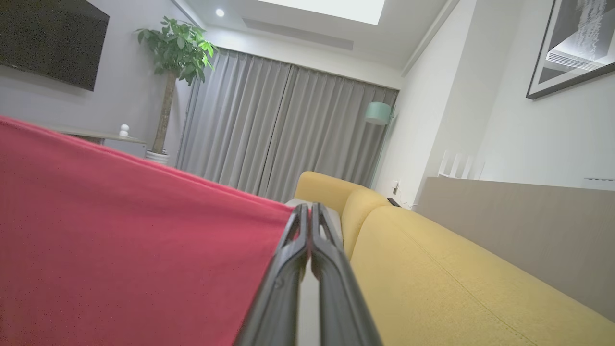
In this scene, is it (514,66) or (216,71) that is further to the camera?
(216,71)

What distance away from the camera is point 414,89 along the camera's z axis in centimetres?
234.5

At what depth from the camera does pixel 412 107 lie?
7.377 feet

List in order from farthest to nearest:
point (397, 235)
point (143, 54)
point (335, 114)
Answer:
1. point (335, 114)
2. point (143, 54)
3. point (397, 235)

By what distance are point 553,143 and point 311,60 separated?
3017 millimetres

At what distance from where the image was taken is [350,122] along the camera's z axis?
3.322m

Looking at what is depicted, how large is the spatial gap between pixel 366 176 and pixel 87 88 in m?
3.184

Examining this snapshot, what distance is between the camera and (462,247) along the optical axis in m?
0.548

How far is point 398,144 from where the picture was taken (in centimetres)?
235.9

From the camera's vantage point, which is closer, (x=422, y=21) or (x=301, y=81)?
(x=422, y=21)

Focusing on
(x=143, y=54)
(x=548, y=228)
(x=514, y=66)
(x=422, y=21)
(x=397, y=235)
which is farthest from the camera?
(x=143, y=54)

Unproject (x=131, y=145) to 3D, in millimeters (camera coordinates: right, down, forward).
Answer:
(-1799, -476, 2375)

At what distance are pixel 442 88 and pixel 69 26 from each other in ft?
9.468

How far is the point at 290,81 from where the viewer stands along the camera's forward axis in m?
3.381

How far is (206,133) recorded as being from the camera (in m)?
3.581

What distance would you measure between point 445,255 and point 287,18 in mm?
3207

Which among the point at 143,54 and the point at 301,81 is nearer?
the point at 143,54

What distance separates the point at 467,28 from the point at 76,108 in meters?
3.165

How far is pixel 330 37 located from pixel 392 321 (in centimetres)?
324.4

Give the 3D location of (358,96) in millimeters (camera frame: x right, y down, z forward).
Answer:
(702, -1329, 3281)

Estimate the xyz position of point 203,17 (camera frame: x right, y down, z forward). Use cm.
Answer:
(-148.0, -247.8, 327.8)

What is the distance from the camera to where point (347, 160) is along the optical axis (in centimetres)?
337.0

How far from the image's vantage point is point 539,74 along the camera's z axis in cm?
101.2
